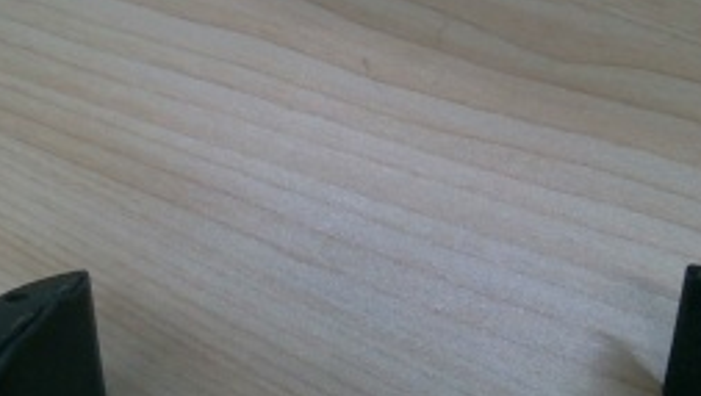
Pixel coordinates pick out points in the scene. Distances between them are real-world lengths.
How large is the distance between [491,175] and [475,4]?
47 millimetres

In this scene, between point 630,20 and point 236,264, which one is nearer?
point 236,264

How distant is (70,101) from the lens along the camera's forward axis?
0.12 metres

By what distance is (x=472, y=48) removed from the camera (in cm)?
13.5

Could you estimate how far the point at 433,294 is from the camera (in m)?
0.10

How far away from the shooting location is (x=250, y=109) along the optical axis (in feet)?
0.41

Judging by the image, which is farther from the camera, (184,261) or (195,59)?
(195,59)

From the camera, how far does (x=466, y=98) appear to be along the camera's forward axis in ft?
0.42

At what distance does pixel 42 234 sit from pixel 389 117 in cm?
7.0

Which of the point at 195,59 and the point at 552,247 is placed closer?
the point at 552,247

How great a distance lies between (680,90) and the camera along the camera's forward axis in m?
0.13

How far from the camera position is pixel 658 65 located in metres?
0.14

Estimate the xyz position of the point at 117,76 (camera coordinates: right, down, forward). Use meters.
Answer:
(-0.049, -0.026, 0.128)

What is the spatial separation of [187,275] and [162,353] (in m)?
0.01

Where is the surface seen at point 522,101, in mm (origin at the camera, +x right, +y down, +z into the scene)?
(35, -20, 128)

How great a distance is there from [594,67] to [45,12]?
12.2 centimetres

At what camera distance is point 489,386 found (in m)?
0.10

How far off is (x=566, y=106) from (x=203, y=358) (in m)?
0.09

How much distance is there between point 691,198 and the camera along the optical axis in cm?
11.7

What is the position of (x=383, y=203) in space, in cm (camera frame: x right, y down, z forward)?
(0.6, 0.1, 11.4)

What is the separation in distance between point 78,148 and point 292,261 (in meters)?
0.05
